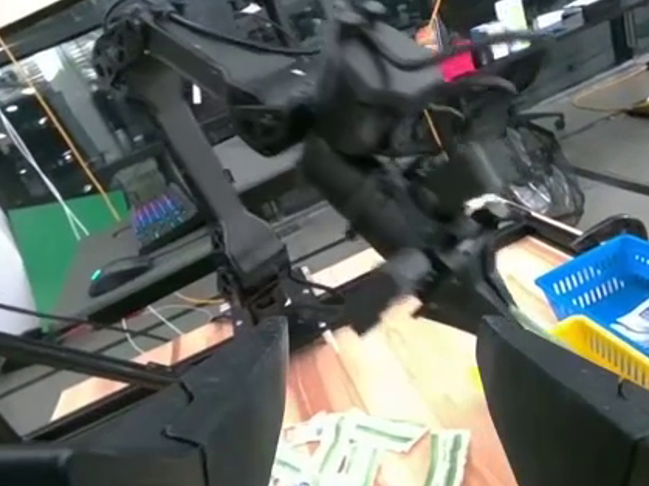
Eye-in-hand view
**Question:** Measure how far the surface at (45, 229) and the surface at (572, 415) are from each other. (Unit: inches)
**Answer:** About 144.6 in, straight-line.

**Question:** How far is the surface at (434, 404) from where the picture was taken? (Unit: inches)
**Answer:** It's about 18.7 in away.

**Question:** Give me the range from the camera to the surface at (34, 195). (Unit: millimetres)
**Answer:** Approximately 3364 mm.

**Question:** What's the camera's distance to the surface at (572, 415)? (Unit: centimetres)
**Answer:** Around 6.9 cm.

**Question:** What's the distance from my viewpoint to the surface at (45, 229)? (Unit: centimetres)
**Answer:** About 325.7 cm.

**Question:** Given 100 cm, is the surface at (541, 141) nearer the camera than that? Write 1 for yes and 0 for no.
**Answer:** 0

